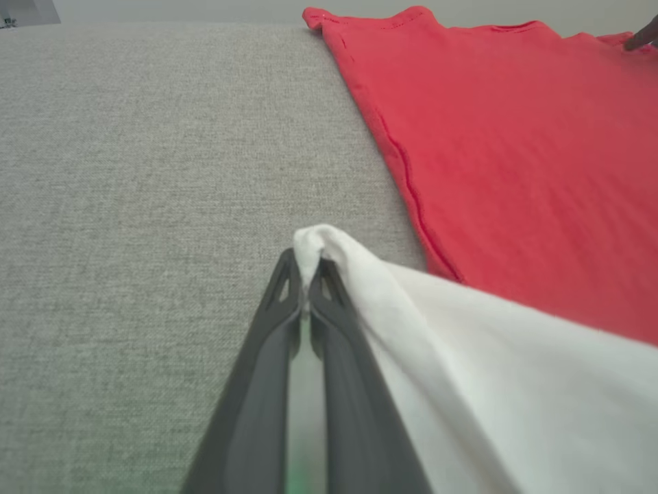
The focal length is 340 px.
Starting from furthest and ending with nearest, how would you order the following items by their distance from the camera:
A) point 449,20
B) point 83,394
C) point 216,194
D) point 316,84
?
point 449,20 > point 316,84 > point 216,194 > point 83,394

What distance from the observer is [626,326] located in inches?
4.86

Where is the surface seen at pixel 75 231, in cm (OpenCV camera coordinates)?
(-9.6, -0.6, 11.6)

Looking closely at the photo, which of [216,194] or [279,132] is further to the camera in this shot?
[279,132]

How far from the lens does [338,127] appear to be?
17.1cm

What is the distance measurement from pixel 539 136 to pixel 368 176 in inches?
4.19

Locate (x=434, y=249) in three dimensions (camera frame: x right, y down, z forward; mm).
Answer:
(37, 1, 123)

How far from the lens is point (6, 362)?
0.290 ft

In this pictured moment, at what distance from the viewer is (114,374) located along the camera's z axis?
9.2cm

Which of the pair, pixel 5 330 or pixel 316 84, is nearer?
pixel 5 330

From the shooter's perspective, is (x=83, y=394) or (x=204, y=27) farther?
(x=204, y=27)

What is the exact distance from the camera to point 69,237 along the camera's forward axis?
0.375ft

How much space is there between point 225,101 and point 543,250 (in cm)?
16.6

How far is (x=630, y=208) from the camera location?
162 mm

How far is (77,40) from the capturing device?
0.22m

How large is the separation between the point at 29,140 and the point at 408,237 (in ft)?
0.60

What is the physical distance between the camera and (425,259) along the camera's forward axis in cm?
12.9

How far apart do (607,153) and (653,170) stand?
0.02 metres

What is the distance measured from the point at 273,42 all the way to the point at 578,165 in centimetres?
20.8

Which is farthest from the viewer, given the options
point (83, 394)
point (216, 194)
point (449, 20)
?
point (449, 20)

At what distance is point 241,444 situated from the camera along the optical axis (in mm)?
54

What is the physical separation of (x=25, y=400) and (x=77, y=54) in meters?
0.23

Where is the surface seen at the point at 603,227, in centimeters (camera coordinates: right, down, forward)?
(11.6, -0.8, 15.1)
